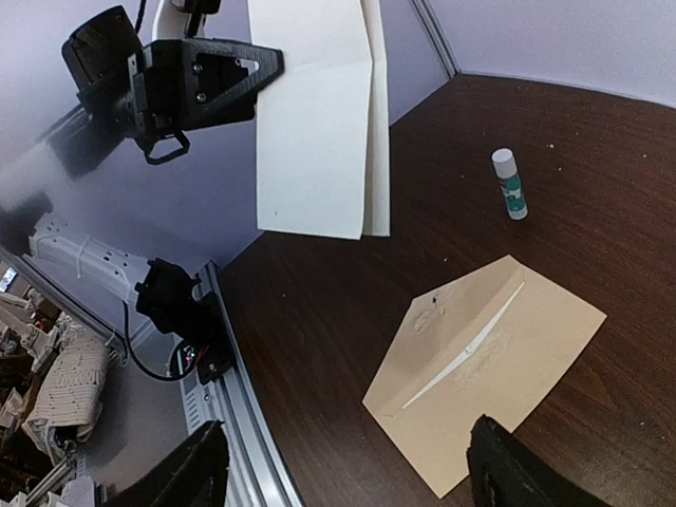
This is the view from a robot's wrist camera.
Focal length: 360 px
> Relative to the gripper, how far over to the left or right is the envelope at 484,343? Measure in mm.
right by 132mm
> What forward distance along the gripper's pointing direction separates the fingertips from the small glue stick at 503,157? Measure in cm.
about 29.1cm
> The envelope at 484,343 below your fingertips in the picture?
no
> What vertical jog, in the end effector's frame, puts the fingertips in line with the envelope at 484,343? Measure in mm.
down by 121mm
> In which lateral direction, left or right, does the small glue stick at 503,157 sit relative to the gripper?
right
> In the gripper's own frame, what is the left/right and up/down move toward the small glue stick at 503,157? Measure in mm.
right by 166mm, up by 39mm
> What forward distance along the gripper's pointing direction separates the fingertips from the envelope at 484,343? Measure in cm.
about 19.2cm
